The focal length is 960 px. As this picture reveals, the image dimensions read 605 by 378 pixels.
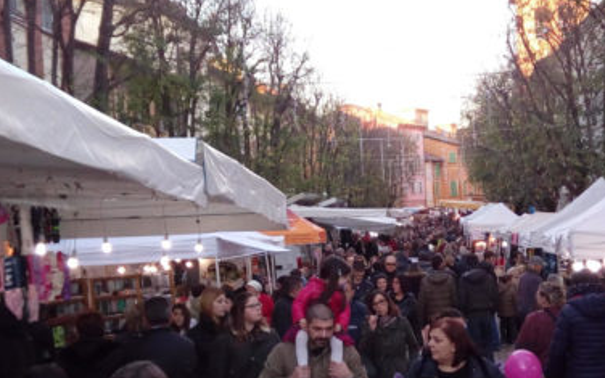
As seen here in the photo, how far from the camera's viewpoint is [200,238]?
46.4ft

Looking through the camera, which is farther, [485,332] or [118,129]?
[485,332]

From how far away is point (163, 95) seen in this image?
21802mm

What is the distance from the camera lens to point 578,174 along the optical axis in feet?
95.3

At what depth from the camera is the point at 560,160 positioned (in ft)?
91.8

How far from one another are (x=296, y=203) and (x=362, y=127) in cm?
4505

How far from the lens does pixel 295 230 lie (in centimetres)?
1764

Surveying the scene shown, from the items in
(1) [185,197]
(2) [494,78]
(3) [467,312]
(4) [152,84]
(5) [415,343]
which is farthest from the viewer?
(2) [494,78]

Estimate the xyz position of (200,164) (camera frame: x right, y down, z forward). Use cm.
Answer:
(-73, -17, 690)

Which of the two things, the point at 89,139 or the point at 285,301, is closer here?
the point at 89,139

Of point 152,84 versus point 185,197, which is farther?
point 152,84

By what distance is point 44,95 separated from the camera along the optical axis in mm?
4423

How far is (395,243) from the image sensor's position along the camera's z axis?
1928 inches

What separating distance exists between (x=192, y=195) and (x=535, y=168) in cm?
2963

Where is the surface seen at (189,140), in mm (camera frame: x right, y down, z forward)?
(-916, -389, 7816)

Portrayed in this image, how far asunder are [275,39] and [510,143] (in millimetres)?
9749

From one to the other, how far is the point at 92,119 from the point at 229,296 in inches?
142

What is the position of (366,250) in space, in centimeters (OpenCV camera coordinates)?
(254, 244, 3807)

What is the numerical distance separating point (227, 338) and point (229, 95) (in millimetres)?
19348

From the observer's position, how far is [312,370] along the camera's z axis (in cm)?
615

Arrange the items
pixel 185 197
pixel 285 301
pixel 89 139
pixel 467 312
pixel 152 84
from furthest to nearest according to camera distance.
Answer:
pixel 152 84
pixel 467 312
pixel 285 301
pixel 185 197
pixel 89 139

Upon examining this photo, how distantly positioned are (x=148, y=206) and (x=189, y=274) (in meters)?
5.89

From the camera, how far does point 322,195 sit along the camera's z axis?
143 ft
